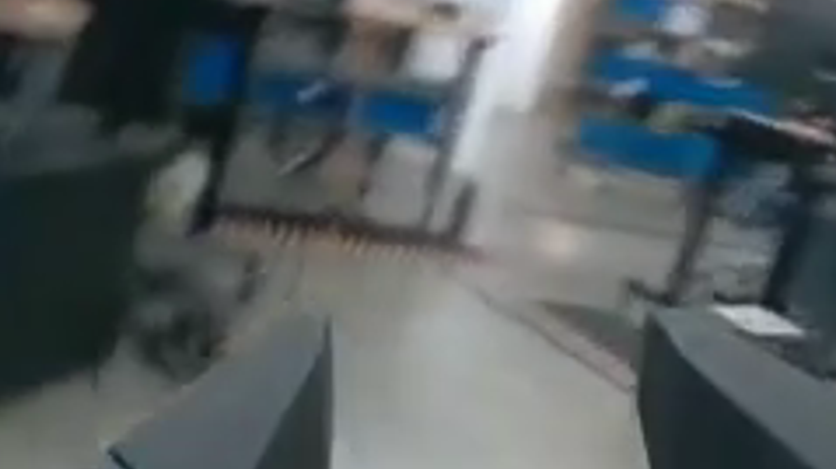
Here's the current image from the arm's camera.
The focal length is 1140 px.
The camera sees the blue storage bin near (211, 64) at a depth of 385 centimetres.
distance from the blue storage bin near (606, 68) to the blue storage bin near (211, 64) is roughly 233 centimetres
